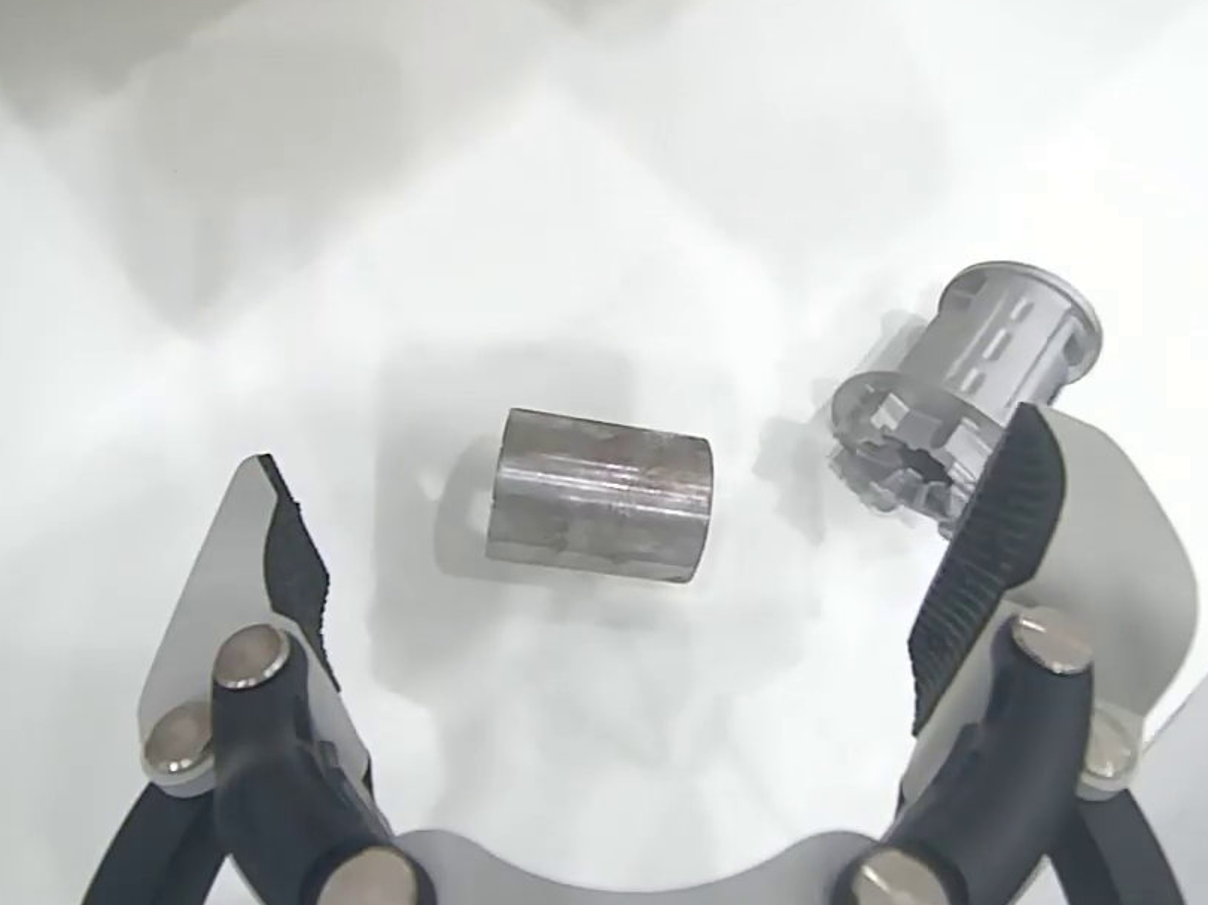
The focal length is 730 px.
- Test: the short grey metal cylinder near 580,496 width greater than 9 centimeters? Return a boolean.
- False
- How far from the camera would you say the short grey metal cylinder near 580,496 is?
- About 16.6 centimeters
